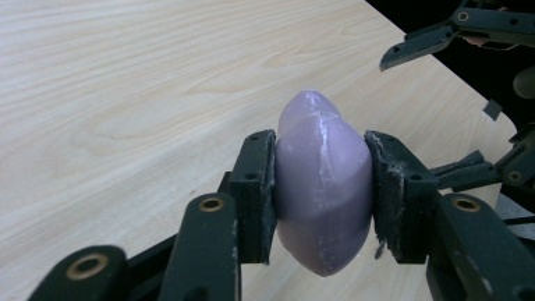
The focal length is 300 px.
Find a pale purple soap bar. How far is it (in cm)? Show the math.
Position in the image: (322, 187)
Opposite edges: (276, 183), (371, 183)
Size in the image = 371 − 276 = 95 px
True size ≈ 2.7 cm
Distance = focal length × true size ÷ size in the image = 300 × 2.7 ÷ 95 = 8.5 cm
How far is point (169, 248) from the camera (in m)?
0.068
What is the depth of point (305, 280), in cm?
18.9
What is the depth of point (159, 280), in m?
0.062
